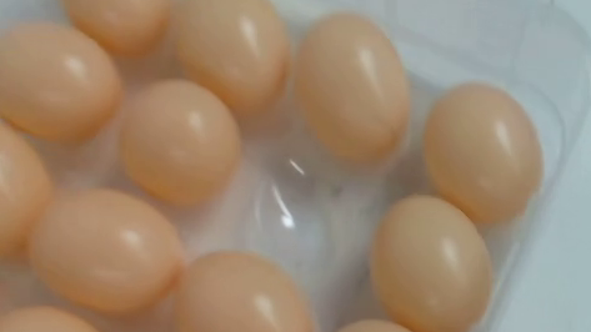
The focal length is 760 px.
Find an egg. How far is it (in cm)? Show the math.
Position in the image: (351, 83)
Edge pixels: (352, 15), (352, 164)
Span in the image = 164 - 15 = 149 px
True span ≈ 5.7 cm
Distance from the camera = focal length × true span / span in the image = 760 × 5.7 / 149 = 29.1 cm
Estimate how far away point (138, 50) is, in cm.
31.5
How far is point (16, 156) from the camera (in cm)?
28.5
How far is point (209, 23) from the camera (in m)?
0.293
